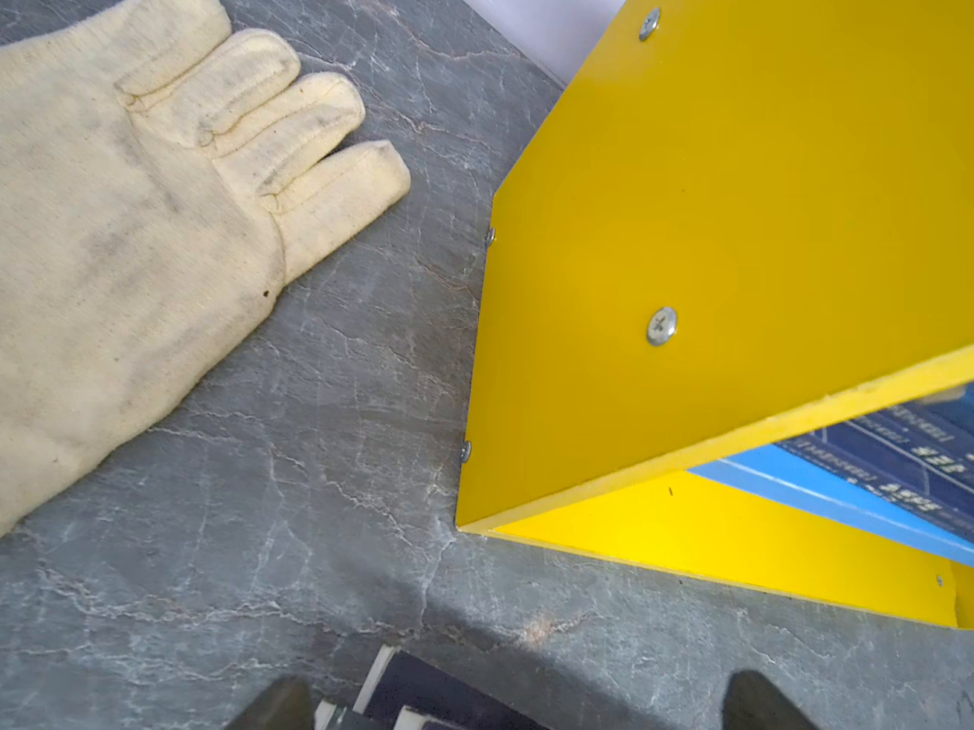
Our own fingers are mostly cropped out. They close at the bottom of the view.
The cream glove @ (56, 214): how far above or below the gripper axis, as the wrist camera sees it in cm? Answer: up by 6.8cm
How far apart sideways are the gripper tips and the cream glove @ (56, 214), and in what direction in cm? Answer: left by 17.1cm
